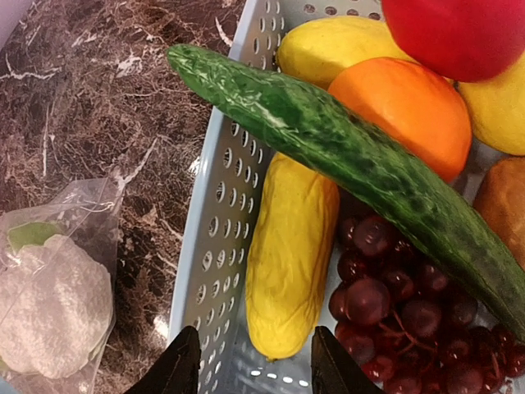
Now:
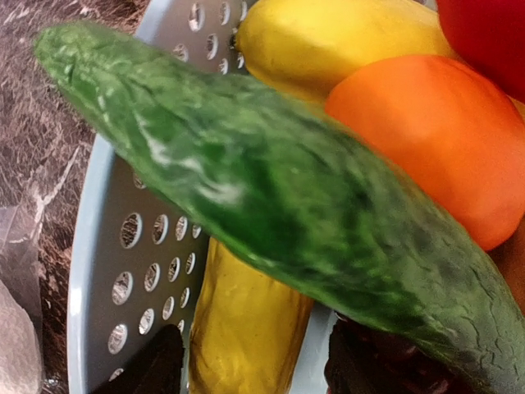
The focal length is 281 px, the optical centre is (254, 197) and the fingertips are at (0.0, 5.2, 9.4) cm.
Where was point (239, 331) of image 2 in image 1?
[284, 232]
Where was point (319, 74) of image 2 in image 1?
[329, 79]
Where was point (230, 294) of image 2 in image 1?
[278, 208]
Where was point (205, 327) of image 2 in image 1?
[261, 240]
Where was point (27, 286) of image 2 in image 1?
[103, 250]
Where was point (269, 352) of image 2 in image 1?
[305, 249]
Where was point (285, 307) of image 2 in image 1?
[314, 216]
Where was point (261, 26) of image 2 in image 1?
[291, 51]
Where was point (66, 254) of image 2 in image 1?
[144, 219]
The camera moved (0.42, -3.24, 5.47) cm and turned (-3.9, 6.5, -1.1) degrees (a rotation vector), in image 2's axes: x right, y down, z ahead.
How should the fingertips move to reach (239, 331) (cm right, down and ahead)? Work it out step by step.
Same point in image 1: (284, 232)
Lens distortion: too large to triangulate
Estimated depth ≈ 7.8 cm
Right of the camera ≈ -0.5 cm
Down from the camera ≈ 4.0 cm
From the fingertips = (right, down, depth) - fingertips = (-0.5, 4.0, 7.8) - (0.0, 5.2, 9.4) = (-0.5, -1.2, -1.6) cm
Between the fingers? maybe
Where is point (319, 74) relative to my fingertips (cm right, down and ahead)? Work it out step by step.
Same point in image 1: (329, 79)
Lens distortion: too large to triangulate
Estimated depth ≈ 8.3 cm
Right of the camera ≈ 2.1 cm
Down from the camera ≈ -4.0 cm
From the fingertips = (right, down, depth) - fingertips = (2.1, -4.0, 8.3) - (0.0, 5.2, 9.4) = (2.1, -9.2, -1.1) cm
Between the fingers? no
